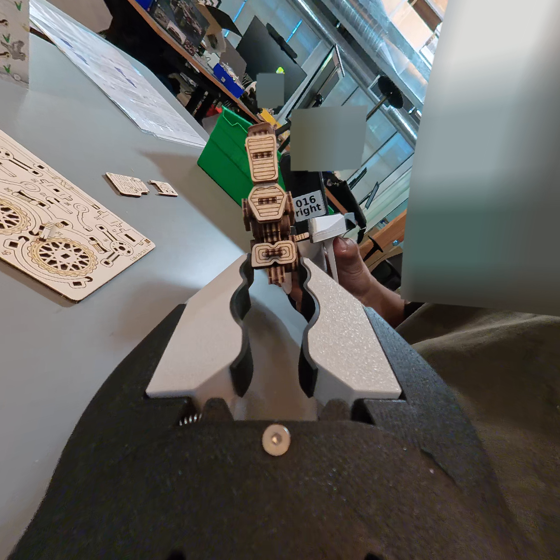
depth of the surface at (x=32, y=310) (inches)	4.9
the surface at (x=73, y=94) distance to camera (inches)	11.2
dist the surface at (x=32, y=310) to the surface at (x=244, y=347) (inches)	5.1
